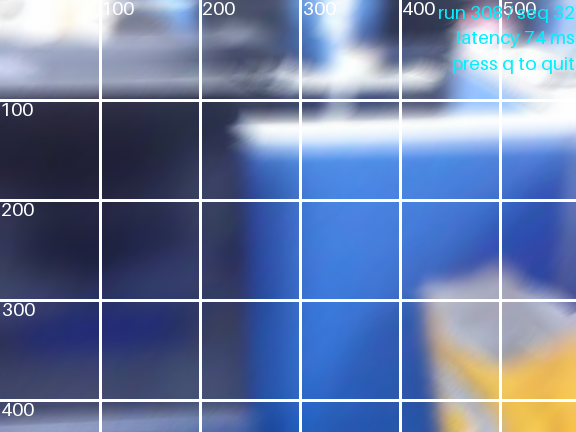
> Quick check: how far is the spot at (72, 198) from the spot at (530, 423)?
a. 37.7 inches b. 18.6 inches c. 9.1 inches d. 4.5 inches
b. 18.6 inches
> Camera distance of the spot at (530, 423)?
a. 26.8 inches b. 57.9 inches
a. 26.8 inches
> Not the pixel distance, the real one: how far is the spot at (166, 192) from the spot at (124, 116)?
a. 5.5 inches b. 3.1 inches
b. 3.1 inches
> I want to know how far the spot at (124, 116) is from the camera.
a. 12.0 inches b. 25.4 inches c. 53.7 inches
b. 25.4 inches
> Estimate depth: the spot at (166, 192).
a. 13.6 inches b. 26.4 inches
b. 26.4 inches
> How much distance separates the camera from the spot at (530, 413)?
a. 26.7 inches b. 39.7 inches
a. 26.7 inches
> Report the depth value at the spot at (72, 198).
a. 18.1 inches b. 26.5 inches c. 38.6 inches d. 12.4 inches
b. 26.5 inches
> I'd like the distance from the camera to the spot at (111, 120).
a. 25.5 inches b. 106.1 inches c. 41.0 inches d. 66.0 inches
a. 25.5 inches
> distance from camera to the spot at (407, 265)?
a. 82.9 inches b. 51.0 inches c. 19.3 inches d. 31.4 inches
d. 31.4 inches
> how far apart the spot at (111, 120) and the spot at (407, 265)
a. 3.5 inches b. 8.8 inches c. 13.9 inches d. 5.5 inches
c. 13.9 inches
